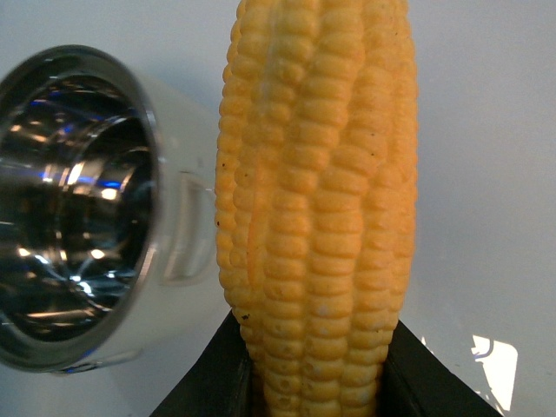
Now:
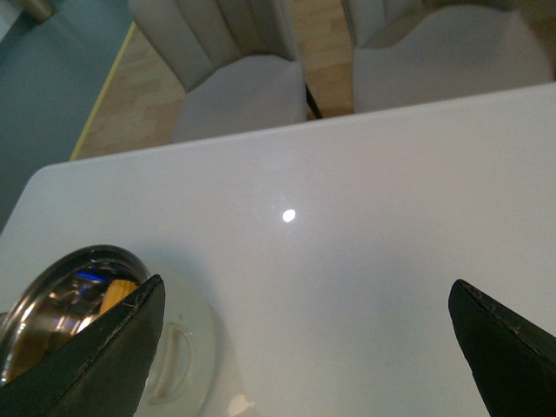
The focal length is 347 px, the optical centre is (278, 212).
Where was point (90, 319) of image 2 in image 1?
[82, 166]
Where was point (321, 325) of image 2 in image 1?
hidden
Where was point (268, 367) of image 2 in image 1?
hidden
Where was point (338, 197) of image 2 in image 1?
out of view
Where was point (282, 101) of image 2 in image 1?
out of view
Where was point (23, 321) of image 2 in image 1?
out of view
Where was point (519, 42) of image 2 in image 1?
out of view
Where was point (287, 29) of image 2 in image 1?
out of view
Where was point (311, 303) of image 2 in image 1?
hidden
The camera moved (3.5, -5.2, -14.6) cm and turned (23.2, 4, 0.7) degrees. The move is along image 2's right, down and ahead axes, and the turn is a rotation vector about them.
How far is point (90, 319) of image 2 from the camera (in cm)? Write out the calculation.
In image 1: (82, 166)
Lens distortion: small
Corrected for the turn = (82, 166) rotated by (-23.2, -4, -0.7) degrees = (42, 313)
Disparity in x = 42 − 90 = -48 px
Pixels from centre = 42 − 278 = -236 px
Depth = (focal length × move right − pixels from centre × move ahead) ÷ disparity = (347 × 3.5 − (-236) × (-14.6)) ÷ (-48) = (1214.5 − 3445.6) ÷ (-48) = -2231.1 ÷ (-48) = 46.5 cm
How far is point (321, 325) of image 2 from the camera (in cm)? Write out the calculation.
In image 1: hidden, so can't triangulate
Depth by eye ≈ 43.5 cm
